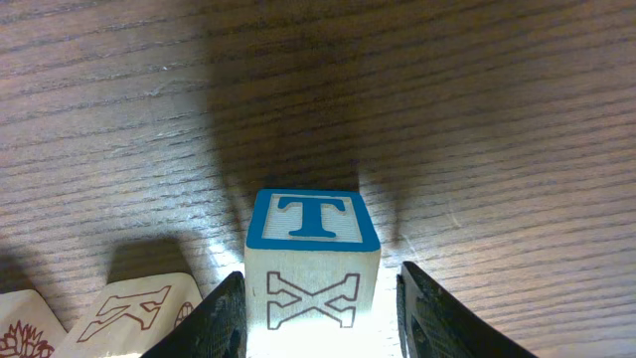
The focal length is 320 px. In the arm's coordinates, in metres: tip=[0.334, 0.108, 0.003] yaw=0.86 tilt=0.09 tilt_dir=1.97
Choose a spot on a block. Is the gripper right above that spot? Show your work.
Block: at (32, 331)
Where the gripper would land: (314, 296)
Error right in the picture ≈ -0.089 m
Error up in the picture ≈ -0.016 m
Picture right, in the arm's axes = (cos(yaw), sin(yaw)) = (cos(0.86), sin(0.86)) = (0.652, 0.758)
Picture up, in the arm's axes = (-sin(yaw), cos(yaw)) = (-0.758, 0.652)
Move = error right × picture right + error up × picture up = -0.089 × (0.652, 0.758) + (-0.016) × (-0.758, 0.652) = (-0.046, -0.078) m
Goal = tip + move = (0.334, 0.108) + (-0.046, -0.078) = (0.288, 0.030) m
Length of the move = √((-0.046)² + (-0.078)²) = 0.091 m
Lined up (within 0.02 m)? 0.091 ≥ 0.02, so no
